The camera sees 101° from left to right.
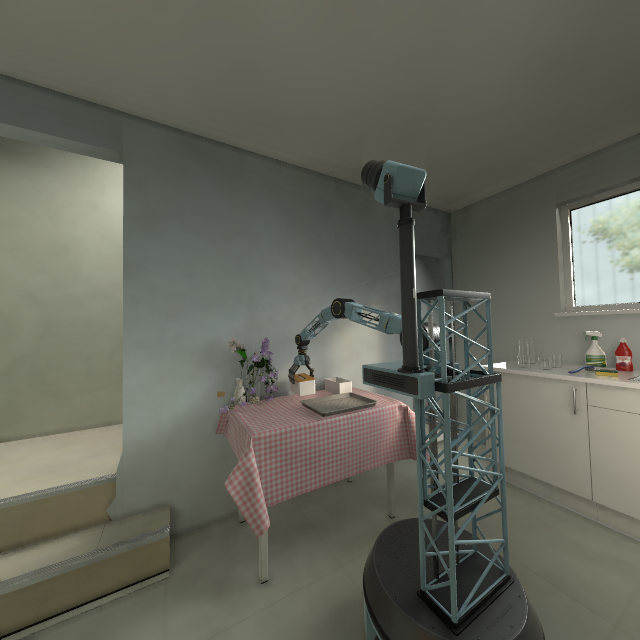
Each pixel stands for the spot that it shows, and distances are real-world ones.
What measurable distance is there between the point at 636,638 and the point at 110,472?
2.546 meters

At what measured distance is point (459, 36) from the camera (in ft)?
3.912

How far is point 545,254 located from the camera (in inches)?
89.98

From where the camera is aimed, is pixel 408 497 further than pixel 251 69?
Yes

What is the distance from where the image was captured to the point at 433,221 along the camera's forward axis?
2907 millimetres

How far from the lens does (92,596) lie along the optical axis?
1.224 meters

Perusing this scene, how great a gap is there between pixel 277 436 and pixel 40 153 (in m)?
2.978

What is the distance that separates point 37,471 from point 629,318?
3.989 meters

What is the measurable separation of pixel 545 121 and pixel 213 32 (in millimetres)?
2001

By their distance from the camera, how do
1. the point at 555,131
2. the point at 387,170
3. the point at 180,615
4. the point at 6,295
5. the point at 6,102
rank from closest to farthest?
1. the point at 387,170
2. the point at 180,615
3. the point at 6,102
4. the point at 555,131
5. the point at 6,295

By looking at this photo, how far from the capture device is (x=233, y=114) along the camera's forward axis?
159.7cm

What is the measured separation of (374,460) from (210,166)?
7.140 feet

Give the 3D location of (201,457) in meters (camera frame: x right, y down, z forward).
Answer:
(-0.760, 0.882, 1.692)

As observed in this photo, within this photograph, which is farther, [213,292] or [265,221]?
[265,221]

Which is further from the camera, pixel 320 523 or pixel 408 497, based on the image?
pixel 408 497

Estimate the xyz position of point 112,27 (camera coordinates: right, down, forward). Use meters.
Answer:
(-0.887, -1.251, 1.128)

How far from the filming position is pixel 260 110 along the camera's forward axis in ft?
5.156

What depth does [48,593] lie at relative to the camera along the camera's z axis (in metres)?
1.154

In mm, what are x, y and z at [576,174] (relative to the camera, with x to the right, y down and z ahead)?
(2050, -1163, 2109)

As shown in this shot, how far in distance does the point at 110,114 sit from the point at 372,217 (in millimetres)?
1965

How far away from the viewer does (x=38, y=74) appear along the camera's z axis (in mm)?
1325

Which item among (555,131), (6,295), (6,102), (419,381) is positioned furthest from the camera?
(6,295)

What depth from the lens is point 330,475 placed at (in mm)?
1434
